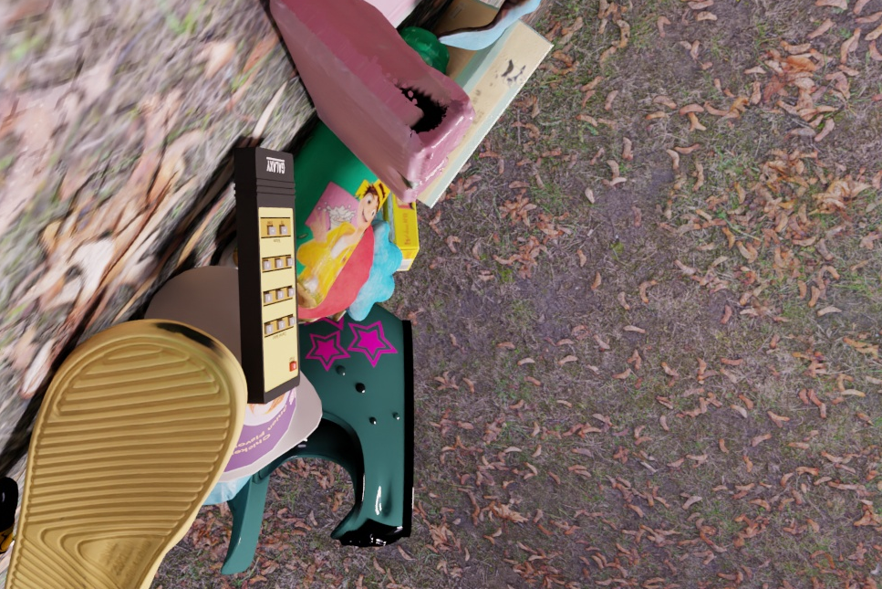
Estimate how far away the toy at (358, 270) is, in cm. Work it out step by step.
Edges: (300, 321), (396, 244)
True size parallel to the image plane ~ 9.7 cm
Apparent size = sqrt((396 - 300)**2 + (321 - 244)**2) = 123 px
Focal length ~ 840 px
Distance = focal length * true size / apparent size = 840 * 9.7 / 123 = 66.2 cm
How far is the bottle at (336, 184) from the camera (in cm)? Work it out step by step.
Edges: (401, 29), (353, 320)
True size parallel to the image plane ~ 20.2 cm
Apparent size = sqrt((401 - 353)**2 + (320 - 29)**2) = 295 px
Distance = focal length * true size / apparent size = 840 * 20.2 / 295 = 57.5 cm
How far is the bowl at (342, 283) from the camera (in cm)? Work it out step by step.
Edges: (373, 242), (298, 318)
True size parallel to the image plane ~ 9.7 cm
Apparent size = sqrt((373 - 298)**2 + (318 - 242)**2) = 107 px
Distance = focal length * true size / apparent size = 840 * 9.7 / 107 = 76.1 cm
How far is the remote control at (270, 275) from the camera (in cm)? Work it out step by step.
Edges: (263, 149), (270, 401)
True size parallel to the image plane ~ 13.8 cm
Apparent size = sqrt((270 - 263)**2 + (401 - 149)**2) = 252 px
Distance = focal length * true size / apparent size = 840 * 13.8 / 252 = 46.0 cm
